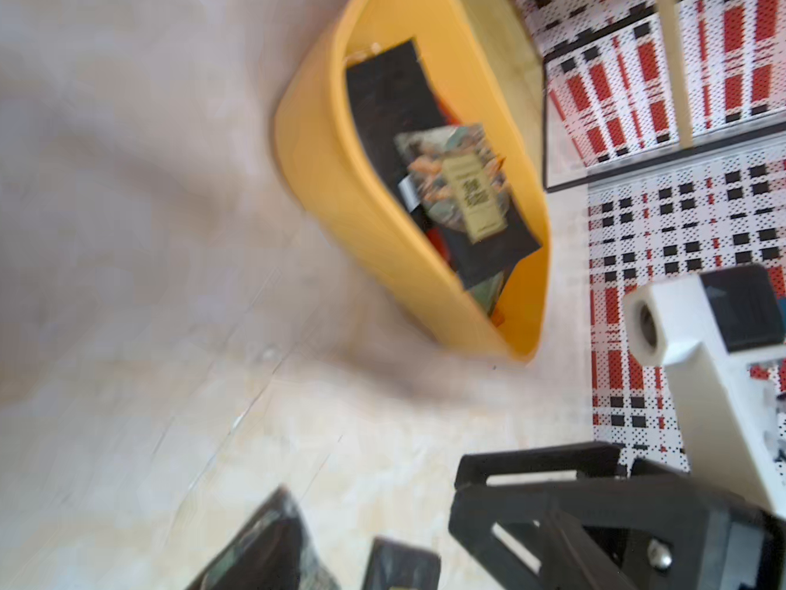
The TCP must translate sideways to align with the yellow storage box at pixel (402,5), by 8 mm to the left.
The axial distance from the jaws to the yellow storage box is 237 mm.
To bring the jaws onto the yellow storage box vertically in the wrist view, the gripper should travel 138 mm up.
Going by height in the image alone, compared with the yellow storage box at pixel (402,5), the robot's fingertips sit lower.
